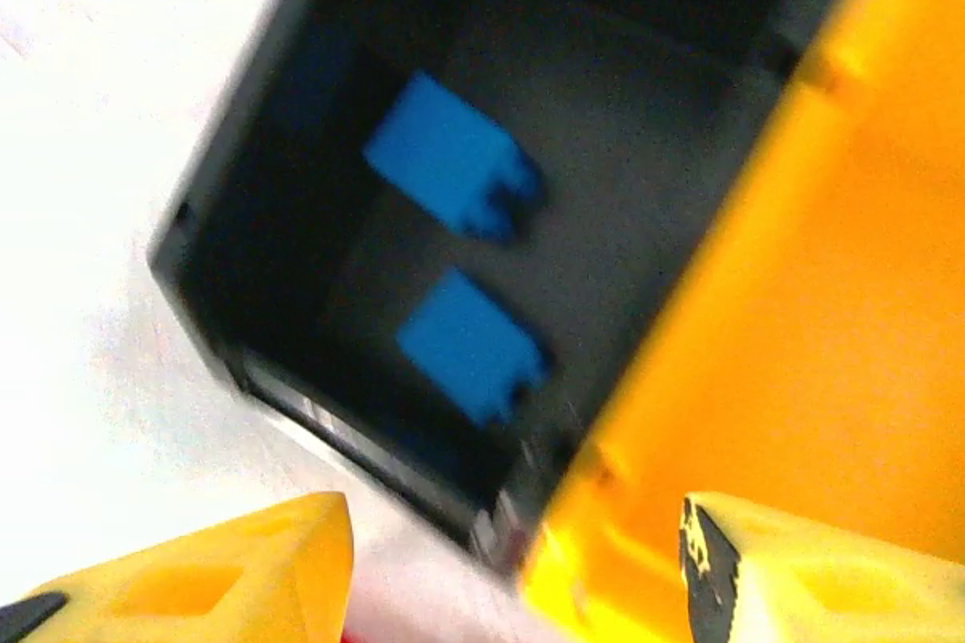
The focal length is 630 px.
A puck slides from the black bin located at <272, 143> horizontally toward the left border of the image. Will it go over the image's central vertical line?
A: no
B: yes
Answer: A
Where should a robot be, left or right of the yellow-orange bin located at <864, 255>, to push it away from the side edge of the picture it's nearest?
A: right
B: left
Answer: A
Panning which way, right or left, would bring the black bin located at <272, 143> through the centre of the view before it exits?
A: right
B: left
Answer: B
